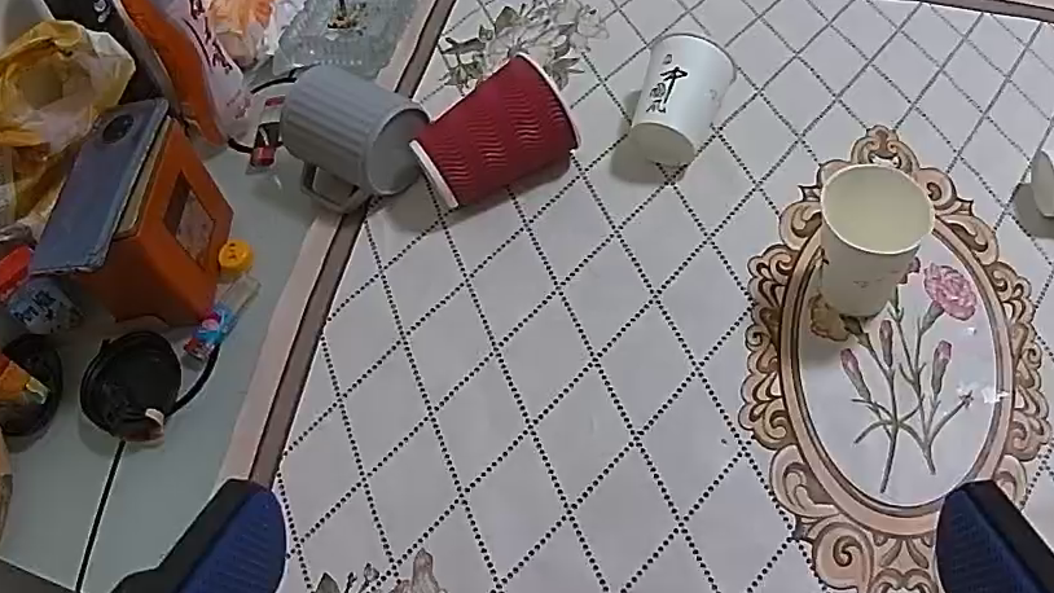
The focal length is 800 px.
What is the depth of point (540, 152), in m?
0.591
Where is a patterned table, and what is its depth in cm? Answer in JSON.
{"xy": [575, 411], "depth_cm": 50.9}
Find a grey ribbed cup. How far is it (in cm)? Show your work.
Pixel: (350, 132)
Endpoints: (335, 181), (369, 79)
Size in pixels = sqrt((369 - 335)**2 + (181 - 79)**2) = 108 px
Actual size ~ 8.4 cm
Depth = focal length * actual size / size in pixels = 800 * 8.4 / 108 = 62.2 cm
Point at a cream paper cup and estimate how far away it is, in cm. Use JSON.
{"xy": [873, 234], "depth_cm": 47.6}
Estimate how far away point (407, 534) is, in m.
0.464
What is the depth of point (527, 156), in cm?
58.8
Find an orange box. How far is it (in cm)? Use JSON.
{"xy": [152, 223], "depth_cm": 50.0}
